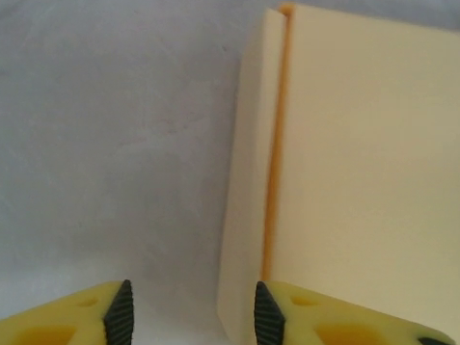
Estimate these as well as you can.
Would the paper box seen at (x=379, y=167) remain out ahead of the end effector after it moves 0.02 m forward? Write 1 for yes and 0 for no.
1
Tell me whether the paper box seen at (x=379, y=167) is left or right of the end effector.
right
